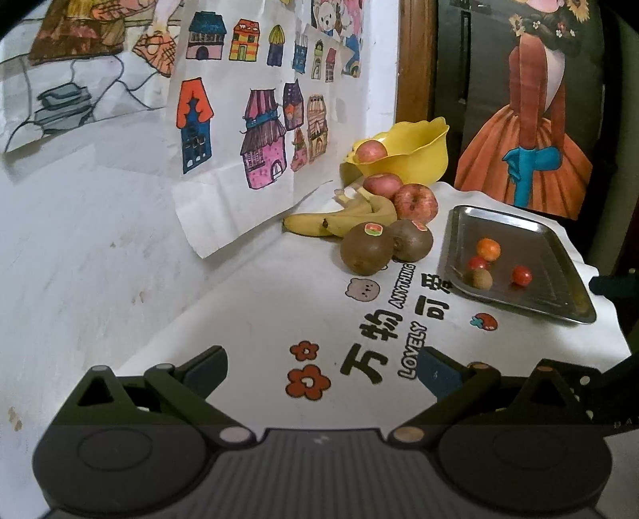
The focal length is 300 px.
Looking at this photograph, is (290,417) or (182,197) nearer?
(290,417)

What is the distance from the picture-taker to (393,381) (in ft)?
0.643

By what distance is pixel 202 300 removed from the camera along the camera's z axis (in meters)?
0.258

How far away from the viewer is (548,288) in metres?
0.296

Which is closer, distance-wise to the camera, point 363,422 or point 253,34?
point 363,422

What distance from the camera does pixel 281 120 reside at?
305 millimetres

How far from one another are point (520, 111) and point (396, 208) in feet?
2.369

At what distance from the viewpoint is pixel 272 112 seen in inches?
11.28

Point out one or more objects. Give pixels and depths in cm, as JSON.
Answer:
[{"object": "yellow bowl", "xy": [415, 156], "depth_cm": 43.6}, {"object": "metal tray", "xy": [559, 256], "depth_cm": 34.6}]

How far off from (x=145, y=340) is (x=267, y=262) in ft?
0.507

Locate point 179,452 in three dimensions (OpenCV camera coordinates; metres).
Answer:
(-0.028, 0.034, 0.046)

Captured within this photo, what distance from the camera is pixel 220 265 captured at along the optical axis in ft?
0.928

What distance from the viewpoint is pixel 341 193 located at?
479 millimetres

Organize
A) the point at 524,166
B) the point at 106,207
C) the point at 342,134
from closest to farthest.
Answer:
the point at 106,207, the point at 342,134, the point at 524,166

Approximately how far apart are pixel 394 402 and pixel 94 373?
173mm

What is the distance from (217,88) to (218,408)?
252 millimetres

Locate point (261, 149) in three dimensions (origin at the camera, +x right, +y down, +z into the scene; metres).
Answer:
(-0.064, -0.136, 0.292)

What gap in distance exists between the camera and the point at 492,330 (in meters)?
0.239
